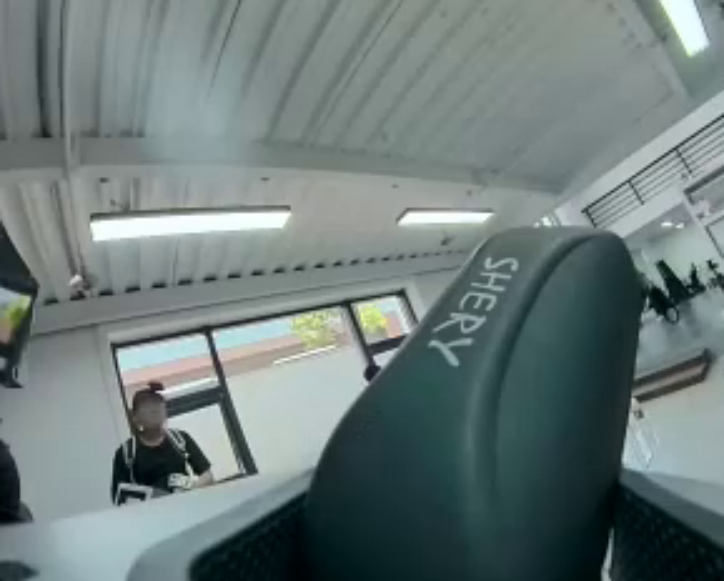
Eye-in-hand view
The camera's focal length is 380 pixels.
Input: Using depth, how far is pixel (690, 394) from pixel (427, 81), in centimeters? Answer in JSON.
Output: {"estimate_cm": 352.7}
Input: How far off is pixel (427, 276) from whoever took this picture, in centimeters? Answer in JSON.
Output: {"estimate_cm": 526.0}
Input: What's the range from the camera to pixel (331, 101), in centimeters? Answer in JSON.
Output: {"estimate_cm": 215.1}
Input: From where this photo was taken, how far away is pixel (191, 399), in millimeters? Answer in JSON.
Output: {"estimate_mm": 3596}
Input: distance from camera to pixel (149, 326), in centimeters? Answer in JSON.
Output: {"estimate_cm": 346.5}
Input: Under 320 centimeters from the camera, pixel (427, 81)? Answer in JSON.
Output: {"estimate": true}
